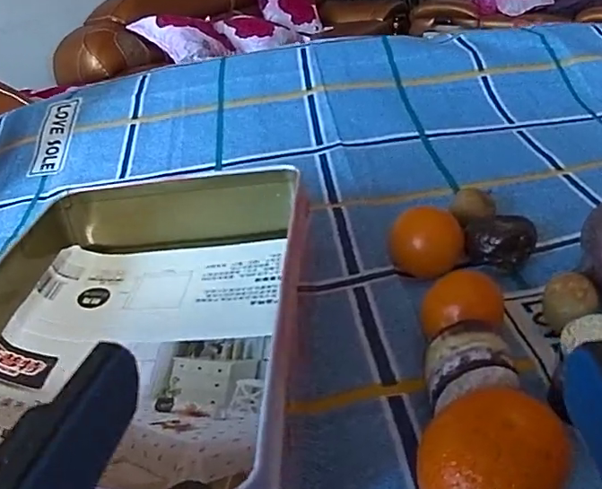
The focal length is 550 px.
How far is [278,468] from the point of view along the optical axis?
13.7cm

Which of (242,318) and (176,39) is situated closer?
(242,318)

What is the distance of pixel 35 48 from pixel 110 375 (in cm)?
265.3

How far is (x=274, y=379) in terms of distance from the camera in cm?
15.9

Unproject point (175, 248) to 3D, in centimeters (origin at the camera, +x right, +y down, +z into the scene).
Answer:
(-7.5, 0.3, 32.1)

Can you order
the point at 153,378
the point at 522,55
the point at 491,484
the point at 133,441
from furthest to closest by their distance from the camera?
1. the point at 522,55
2. the point at 153,378
3. the point at 133,441
4. the point at 491,484

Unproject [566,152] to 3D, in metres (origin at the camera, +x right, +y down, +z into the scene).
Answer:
(0.189, -0.063, 0.355)

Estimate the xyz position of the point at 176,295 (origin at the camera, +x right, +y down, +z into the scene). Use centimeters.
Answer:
(-6.4, 2.7, 27.8)

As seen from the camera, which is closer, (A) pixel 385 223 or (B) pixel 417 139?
(A) pixel 385 223

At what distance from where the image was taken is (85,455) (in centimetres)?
8.8

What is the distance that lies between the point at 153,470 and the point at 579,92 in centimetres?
44.2

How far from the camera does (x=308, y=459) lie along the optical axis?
182 millimetres

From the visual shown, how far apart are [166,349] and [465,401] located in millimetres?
141

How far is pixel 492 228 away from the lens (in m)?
0.25

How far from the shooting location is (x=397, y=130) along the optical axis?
1.329ft

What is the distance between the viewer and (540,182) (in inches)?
12.91

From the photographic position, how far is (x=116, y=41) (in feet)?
7.38

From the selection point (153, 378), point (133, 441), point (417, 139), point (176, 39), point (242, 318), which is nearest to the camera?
point (133, 441)

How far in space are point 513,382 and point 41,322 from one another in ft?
0.73

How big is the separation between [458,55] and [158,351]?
37.4 cm

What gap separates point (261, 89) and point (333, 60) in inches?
2.87

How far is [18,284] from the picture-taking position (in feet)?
0.85

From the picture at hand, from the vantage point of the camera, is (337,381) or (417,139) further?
(417,139)
